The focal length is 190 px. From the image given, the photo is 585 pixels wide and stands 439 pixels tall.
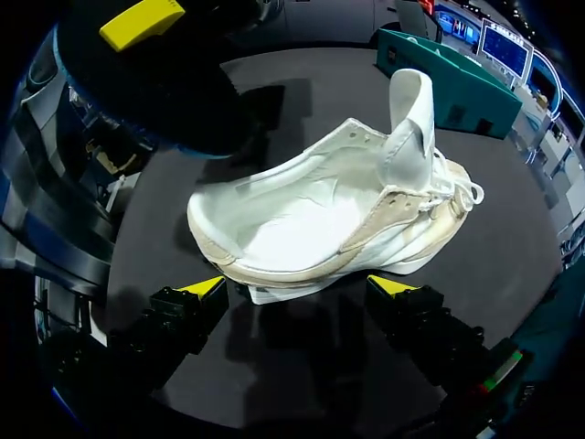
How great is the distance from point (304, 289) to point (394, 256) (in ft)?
0.27

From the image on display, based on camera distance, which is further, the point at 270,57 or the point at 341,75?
the point at 270,57

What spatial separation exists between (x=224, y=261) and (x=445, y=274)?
0.22 metres

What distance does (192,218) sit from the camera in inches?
3.62

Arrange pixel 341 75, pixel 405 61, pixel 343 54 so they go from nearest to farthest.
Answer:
pixel 405 61 < pixel 341 75 < pixel 343 54

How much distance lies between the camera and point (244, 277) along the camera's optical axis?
11.5cm

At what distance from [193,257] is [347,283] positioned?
0.18 meters

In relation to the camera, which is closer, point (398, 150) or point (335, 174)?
point (398, 150)

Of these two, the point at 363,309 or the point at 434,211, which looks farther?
the point at 363,309

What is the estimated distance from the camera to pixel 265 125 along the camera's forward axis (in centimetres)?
31.6

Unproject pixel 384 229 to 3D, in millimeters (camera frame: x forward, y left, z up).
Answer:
(105, -51, -11)

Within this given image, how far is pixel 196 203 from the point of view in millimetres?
93

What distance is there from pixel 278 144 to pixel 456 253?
0.29 m

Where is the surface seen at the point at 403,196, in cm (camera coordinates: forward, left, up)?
(9.6, -5.9, 0.8)

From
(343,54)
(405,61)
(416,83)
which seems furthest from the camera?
(343,54)

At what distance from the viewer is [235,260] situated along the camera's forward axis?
0.339 ft

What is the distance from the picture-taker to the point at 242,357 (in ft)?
0.48

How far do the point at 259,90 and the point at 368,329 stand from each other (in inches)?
19.96

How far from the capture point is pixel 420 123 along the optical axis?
0.07 metres

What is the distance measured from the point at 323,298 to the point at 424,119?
0.552ft

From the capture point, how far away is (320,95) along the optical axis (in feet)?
1.17

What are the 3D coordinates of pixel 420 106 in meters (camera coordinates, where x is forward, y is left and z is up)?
(0.064, -0.055, 0.046)

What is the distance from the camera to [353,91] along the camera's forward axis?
1.189ft
